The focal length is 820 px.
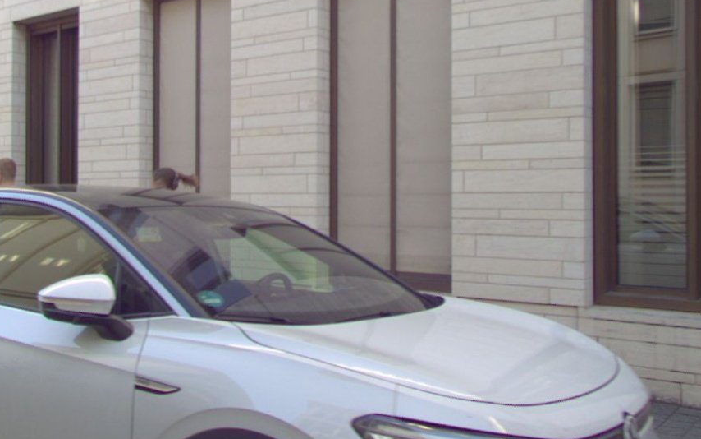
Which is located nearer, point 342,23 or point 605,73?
point 605,73

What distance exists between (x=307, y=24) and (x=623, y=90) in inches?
110

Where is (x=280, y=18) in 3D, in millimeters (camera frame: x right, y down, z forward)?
(-678, -1856, 7688)

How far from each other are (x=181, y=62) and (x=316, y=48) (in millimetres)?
2000

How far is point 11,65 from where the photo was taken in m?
10.0

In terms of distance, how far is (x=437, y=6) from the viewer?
23.2 feet

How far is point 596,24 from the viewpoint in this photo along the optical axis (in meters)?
6.28

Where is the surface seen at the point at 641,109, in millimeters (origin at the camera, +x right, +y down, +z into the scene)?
(2209, -824, 6552)

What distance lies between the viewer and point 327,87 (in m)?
7.59

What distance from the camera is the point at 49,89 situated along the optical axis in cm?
1044

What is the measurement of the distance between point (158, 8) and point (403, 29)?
3059 millimetres

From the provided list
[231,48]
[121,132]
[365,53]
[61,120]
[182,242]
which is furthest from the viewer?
[61,120]

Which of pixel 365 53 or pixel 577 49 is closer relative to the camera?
pixel 577 49

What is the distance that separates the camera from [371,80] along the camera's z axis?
294 inches

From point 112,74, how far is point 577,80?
515 centimetres

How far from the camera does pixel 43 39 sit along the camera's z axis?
33.7ft

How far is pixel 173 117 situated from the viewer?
28.9ft

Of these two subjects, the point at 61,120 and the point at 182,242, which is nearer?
the point at 182,242

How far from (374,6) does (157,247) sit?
4.97m

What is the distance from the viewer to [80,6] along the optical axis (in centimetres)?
923

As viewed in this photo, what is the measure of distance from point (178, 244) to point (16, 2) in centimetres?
840

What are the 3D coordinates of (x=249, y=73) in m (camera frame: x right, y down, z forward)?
(-0.99, -1.39, 7.90)

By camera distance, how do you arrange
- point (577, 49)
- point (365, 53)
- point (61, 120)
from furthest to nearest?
1. point (61, 120)
2. point (365, 53)
3. point (577, 49)
